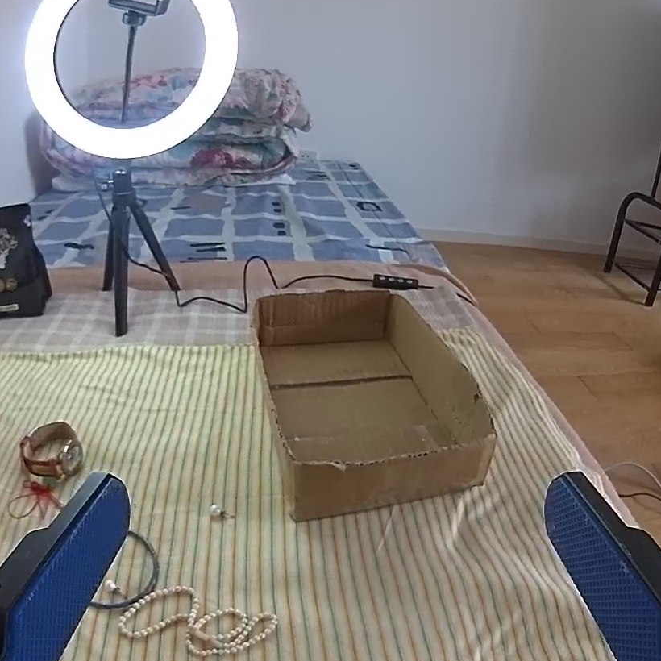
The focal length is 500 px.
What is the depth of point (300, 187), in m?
1.337
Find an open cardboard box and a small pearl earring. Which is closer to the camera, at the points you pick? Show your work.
Open cardboard box: pixel (372, 393), depth ≈ 49.3 cm
Small pearl earring: pixel (217, 510), depth ≈ 35.0 cm
Comparison: 35.0 < 49.3
Closer to the camera: small pearl earring
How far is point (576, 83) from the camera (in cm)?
168.1
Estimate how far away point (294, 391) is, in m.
0.485
